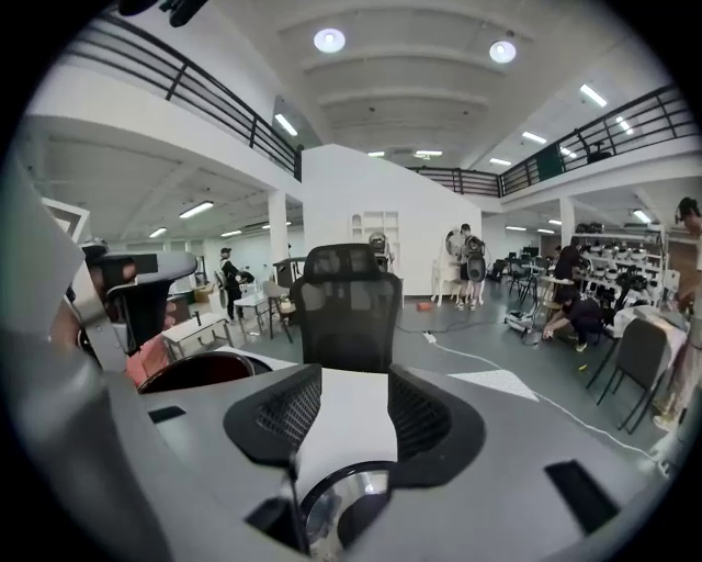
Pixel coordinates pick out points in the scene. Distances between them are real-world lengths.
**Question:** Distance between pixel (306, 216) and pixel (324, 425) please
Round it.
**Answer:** 391 cm

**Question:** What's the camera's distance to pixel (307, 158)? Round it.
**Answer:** 330 cm

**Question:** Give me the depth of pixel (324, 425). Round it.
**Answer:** 29 cm

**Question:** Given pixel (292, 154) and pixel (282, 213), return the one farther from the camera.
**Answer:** Pixel (292, 154)

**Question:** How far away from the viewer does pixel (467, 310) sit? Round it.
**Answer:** 273 cm

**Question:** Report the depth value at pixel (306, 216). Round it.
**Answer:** 358 cm

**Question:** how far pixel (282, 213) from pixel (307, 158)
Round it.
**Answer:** 170 cm

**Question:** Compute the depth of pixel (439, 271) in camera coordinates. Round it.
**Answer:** 307 cm

